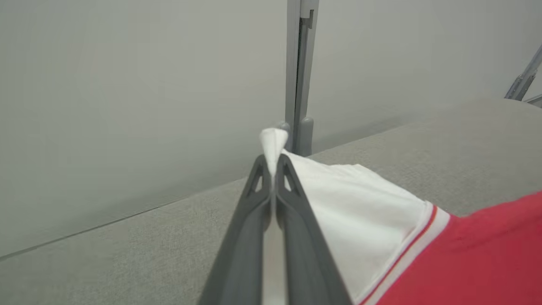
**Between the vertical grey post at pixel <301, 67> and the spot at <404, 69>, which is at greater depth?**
The spot at <404, 69>.

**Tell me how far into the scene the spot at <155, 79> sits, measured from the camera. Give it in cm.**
Its depth is about 43.2 cm.

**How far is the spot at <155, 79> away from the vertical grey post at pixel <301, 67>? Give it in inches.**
About 11.6 in.

